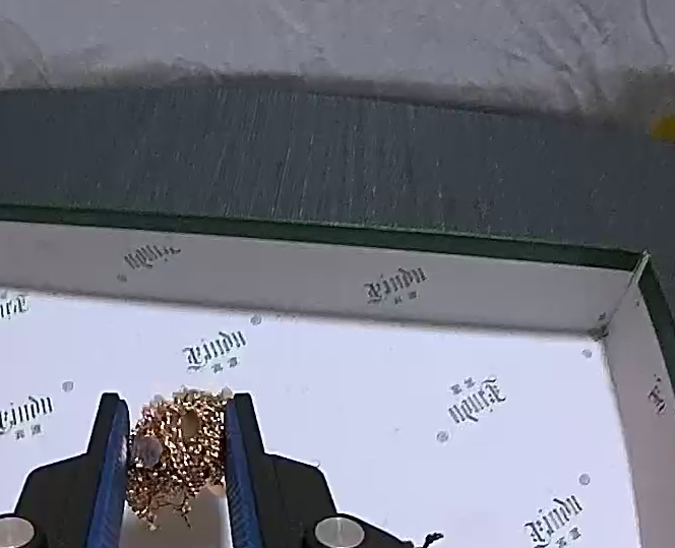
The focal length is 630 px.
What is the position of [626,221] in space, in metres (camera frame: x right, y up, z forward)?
(0.134, 0.022, 0.263)

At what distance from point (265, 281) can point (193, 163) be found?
111 millimetres

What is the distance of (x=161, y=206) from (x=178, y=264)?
0.247 ft

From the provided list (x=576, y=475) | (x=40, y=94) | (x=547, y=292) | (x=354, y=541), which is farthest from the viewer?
(x=40, y=94)

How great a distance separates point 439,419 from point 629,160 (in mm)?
211

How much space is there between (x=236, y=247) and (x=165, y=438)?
7.2 cm

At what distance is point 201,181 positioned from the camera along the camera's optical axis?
261mm

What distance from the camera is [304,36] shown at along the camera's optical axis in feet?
1.061

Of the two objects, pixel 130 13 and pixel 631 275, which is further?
pixel 130 13

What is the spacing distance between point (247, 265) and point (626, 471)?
127mm

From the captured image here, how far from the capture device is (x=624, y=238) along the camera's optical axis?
0.833 ft

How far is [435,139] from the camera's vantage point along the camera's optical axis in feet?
0.982

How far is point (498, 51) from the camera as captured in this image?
32.6 cm

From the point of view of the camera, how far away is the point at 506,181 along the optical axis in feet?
0.914

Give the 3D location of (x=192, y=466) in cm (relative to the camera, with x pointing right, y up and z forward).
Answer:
(-2.6, -3.6, 11.2)

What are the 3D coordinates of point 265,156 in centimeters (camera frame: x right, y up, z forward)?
(-3.2, 5.3, 27.9)

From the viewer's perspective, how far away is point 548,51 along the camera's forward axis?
0.325 m

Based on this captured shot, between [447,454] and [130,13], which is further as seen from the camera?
[130,13]

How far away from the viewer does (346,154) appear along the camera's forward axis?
0.930 feet

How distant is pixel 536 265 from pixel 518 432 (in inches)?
1.84

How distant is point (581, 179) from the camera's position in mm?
286

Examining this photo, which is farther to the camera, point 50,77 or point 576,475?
point 50,77

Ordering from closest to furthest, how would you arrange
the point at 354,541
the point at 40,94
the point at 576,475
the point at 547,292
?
the point at 354,541
the point at 576,475
the point at 547,292
the point at 40,94
